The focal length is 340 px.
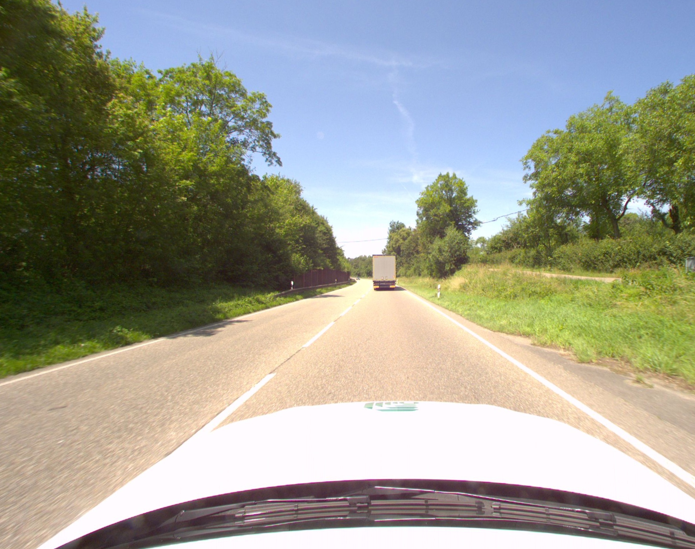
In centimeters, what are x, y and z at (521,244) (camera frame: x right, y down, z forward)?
(2568, -438, 4706)

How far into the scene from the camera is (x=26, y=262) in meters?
12.5

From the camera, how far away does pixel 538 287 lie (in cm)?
1391

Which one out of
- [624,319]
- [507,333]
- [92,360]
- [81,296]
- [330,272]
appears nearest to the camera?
[624,319]

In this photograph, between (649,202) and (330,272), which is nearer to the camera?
(649,202)

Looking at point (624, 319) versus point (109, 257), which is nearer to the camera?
point (624, 319)

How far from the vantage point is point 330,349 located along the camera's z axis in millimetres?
7264

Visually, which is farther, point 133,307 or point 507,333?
point 133,307

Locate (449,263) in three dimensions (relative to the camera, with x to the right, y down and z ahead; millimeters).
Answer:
(12791, -1370, 40865)

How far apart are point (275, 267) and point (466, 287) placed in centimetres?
1587

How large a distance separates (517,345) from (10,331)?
11.9 metres

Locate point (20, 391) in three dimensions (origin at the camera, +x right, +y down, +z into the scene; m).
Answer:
(-4.57, 1.63, 5.39)

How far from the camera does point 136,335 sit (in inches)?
367

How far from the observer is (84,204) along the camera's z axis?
43.3ft

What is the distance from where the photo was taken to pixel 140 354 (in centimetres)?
760

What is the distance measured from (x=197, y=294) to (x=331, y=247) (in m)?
49.8

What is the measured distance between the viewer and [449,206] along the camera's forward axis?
43957 millimetres

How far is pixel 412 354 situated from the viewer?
655 centimetres

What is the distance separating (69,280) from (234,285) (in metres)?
11.5

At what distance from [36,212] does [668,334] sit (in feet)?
55.7

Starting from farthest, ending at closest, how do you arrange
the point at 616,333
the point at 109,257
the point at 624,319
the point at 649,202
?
1. the point at 649,202
2. the point at 109,257
3. the point at 624,319
4. the point at 616,333

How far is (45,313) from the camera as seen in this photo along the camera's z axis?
10735mm

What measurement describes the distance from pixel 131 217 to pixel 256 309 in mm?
6344
